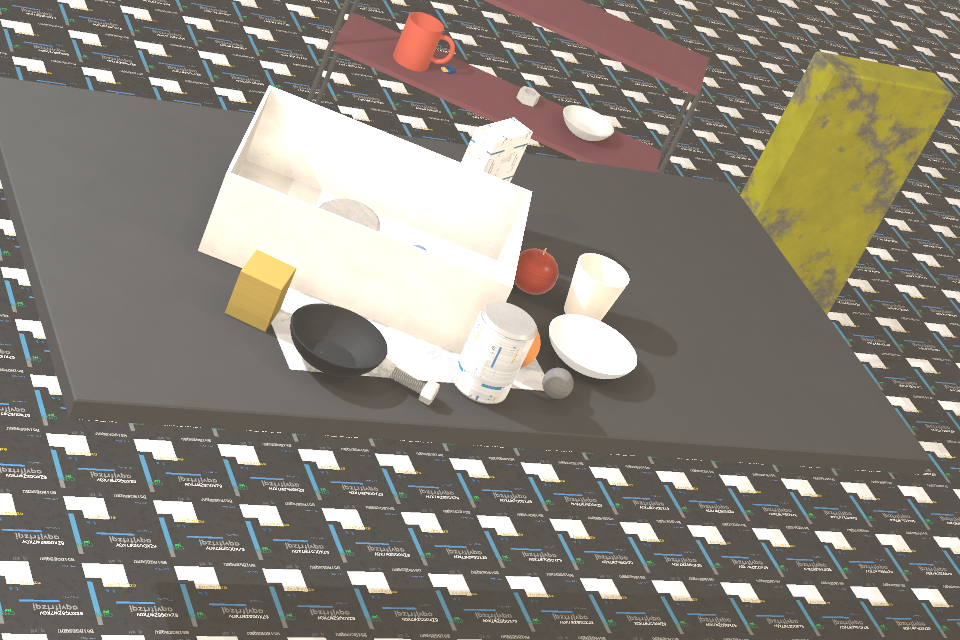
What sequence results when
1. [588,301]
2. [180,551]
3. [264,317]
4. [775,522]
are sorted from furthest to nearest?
[775,522] → [180,551] → [588,301] → [264,317]

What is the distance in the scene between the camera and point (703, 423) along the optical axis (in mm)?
2697

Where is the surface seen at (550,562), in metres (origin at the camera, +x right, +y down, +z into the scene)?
(0.127, 0.437, 3.702)

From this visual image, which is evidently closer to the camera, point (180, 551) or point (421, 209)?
point (421, 209)

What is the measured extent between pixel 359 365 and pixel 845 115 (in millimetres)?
1569

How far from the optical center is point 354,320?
8.282ft

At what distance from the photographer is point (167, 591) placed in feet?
10.726

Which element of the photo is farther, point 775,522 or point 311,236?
point 775,522

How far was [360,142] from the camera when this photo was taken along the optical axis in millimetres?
2759

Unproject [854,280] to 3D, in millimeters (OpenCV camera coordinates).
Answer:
(925, -98, 5071)

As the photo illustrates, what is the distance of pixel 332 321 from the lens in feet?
8.276

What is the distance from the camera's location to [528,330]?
2.503 m

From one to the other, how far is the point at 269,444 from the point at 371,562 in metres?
0.313

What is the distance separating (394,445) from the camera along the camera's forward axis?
3.809m

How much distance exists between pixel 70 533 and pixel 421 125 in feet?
6.056

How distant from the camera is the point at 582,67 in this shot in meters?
5.483

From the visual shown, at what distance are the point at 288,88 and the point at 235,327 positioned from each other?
7.763 feet
